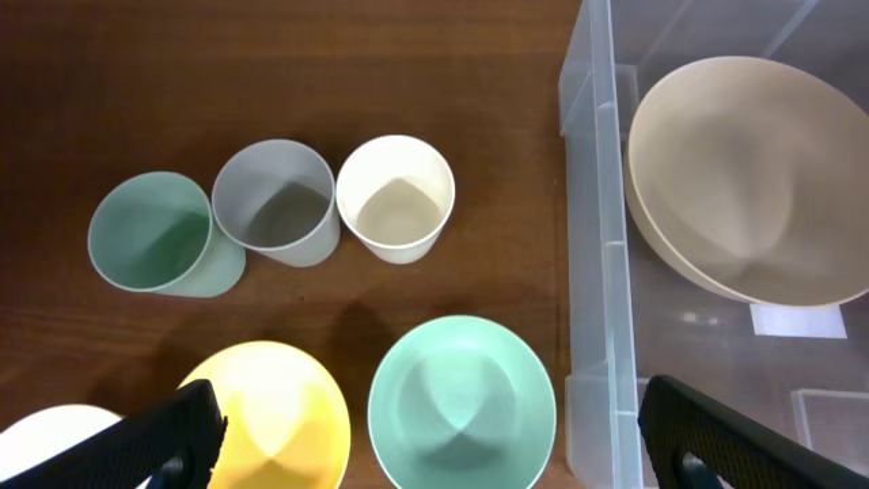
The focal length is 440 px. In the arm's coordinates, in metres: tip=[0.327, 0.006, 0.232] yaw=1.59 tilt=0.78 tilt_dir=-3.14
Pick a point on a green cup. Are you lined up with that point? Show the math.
Green cup: pixel (463, 395)
Going straight down, the gripper lands at: (430, 395)
Offset right in the picture ≈ 0.025 m
Offset up in the picture ≈ 0.001 m
Picture right, in the arm's axes = (cos(yaw), sin(yaw)) = (cos(1.59), sin(1.59)) = (-0.019, 1.000)
Picture up, in the arm's axes = (-sin(yaw), cos(yaw)) = (-1.000, -0.019)
Move = offset right × picture right + offset up × picture up = 0.025 × (-0.019, 1.000) + 0.001 × (-1.000, -0.019) = (-0.001, 0.025) m
Goal = tip + move = (0.327, 0.006) + (-0.001, 0.025) = (0.326, 0.031) m
Length of the move = √((-0.001)² + 0.025²) = 0.025 m
Lined up (within 0.02 m)? 0.025 ≥ 0.02, so no
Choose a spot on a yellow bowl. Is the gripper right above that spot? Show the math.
Yellow bowl: pixel (285, 453)
Going straight down, the gripper lands at: (430, 395)
Offset right in the picture ≈ -0.102 m
Offset up in the picture ≈ -0.039 m
Picture right, in the arm's axes = (cos(yaw), sin(yaw)) = (cos(1.59), sin(1.59)) = (-0.019, 1.000)
Picture up, in the arm's axes = (-sin(yaw), cos(yaw)) = (-1.000, -0.019)
Move = offset right × picture right + offset up × picture up = -0.102 × (-0.019, 1.000) + (-0.039) × (-1.000, -0.019) = (0.041, -0.101) m
Goal = tip + move = (0.327, 0.006) + (0.041, -0.101) = (0.368, -0.095) m
Length of the move = √(0.041² + (-0.101)²) = 0.109 m
Lined up (within 0.02 m)? 0.109 ≥ 0.02, so no
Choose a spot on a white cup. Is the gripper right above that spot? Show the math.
White cup: pixel (397, 184)
Going straight down, the gripper lands at: (430, 395)
Offset right in the picture ≈ -0.027 m
Offset up in the picture ≈ 0.158 m
Picture right, in the arm's axes = (cos(yaw), sin(yaw)) = (cos(1.59), sin(1.59)) = (-0.019, 1.000)
Picture up, in the arm's axes = (-sin(yaw), cos(yaw)) = (-1.000, -0.019)
Move = offset right × picture right + offset up × picture up = -0.027 × (-0.019, 1.000) + 0.158 × (-1.000, -0.019) = (-0.157, -0.030) m
Goal = tip + move = (0.327, 0.006) + (-0.157, -0.030) = (0.170, -0.024) m
Length of the move = √((-0.157)² + (-0.030)²) = 0.160 m
Lined up (within 0.02 m)? 0.160 ≥ 0.02, so no
